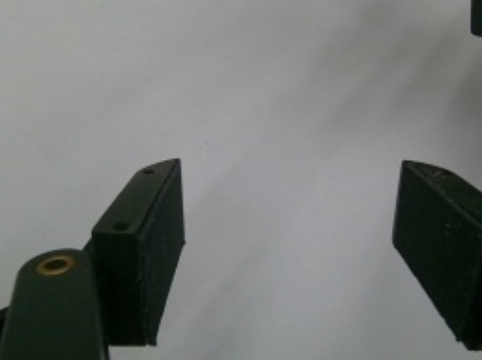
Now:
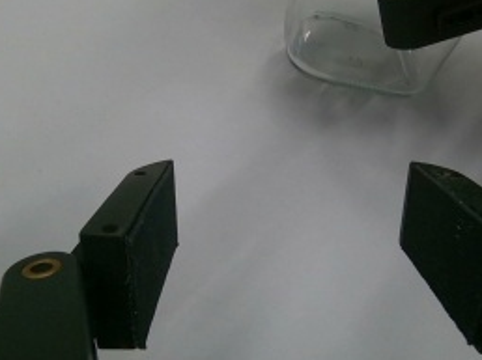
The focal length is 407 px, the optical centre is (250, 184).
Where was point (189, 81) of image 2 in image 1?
[78, 121]
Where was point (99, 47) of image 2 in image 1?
out of view
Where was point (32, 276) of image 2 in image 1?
on the gripper
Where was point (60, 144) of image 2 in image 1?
out of view
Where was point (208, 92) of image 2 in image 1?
[100, 133]
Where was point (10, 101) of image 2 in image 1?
out of view
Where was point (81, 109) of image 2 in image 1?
out of view
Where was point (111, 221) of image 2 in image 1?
on the gripper
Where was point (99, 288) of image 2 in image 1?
on the gripper
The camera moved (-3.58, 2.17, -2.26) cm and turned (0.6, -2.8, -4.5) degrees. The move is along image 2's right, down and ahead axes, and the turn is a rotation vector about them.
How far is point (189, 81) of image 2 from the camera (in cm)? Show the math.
Same point in image 1: (78, 121)
Lens distortion: small
Without the rotation = (78, 121) rotated by (-0.6, 2.8, 4.5) degrees = (106, 114)
Parallax in x = 106 − 189 = -83 px
Pixels from centre = 106 − 250 = -144 px
Depth = (focal length × move right − pixels from centre × move ahead) ÷ parallax = (407 × (-3.58) − (-144) × (-2.26)) ÷ (-83) = (-1457.06 − 325.44) ÷ (-83) = -1782.5 ÷ (-83) = 21.5 cm
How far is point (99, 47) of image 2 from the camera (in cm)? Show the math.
Same point in image 1: out of view, so can't triangulate
Estimated depth ≈ 21.4 cm
